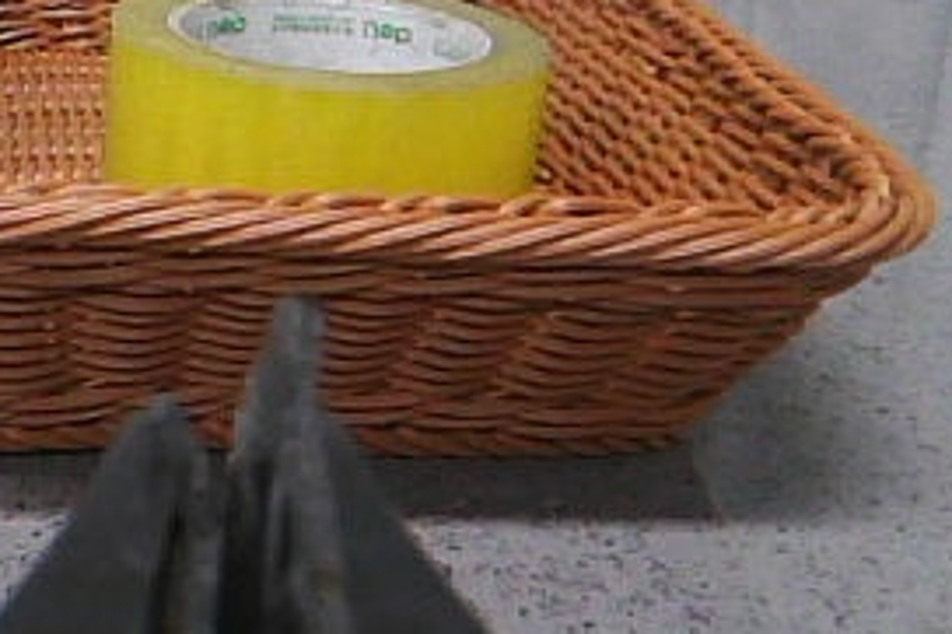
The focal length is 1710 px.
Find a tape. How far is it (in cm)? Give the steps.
Position in the image: (281, 85)
Edges: (106, 81), (544, 90)
Size in pixels = √((544 - 106)² + (90 - 81)²) = 438 px
True size ≈ 10.5 cm
Depth = focal length × true size / size in pixels = 1710 × 10.5 / 438 = 41.0 cm
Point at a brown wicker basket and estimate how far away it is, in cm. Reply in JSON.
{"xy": [551, 327], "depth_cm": 31.9}
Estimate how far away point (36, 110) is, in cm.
54.8
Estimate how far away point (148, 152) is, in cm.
40.6
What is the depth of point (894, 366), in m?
0.412
